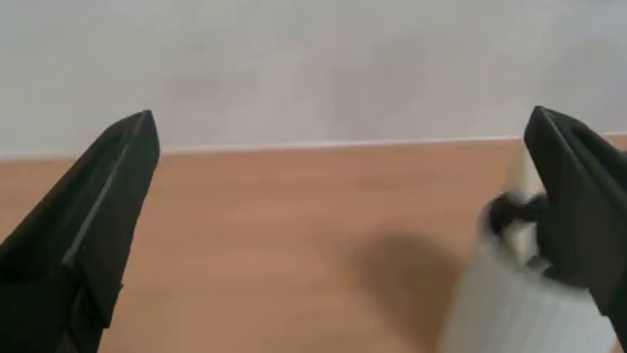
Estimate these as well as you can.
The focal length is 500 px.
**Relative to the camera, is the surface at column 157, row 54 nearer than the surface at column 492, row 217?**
nope

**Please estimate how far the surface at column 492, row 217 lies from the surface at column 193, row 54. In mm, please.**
577

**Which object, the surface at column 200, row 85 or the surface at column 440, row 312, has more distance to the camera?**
surface at column 200, row 85

